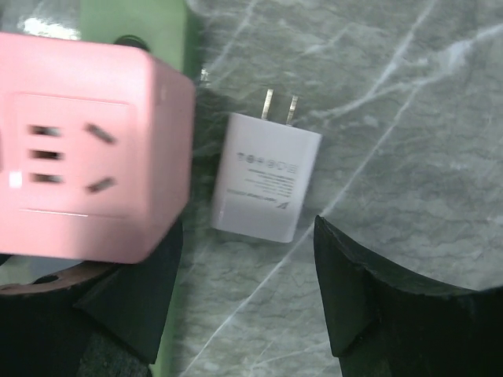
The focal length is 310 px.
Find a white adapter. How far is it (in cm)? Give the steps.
Location: (268, 160)
Edges: (221, 154), (310, 173)
Span in the image = sqrt((310 - 221)^2 + (173 - 154)^2) = 91 px
True span: about 4.5 cm
Distance = focal length * true span / span in the image = 310 * 4.5 / 91 = 15.3 cm
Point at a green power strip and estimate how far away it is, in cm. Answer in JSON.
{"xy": [163, 23], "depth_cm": 12.9}
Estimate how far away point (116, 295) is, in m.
0.082
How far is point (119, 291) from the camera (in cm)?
8.4
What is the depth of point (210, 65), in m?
0.161
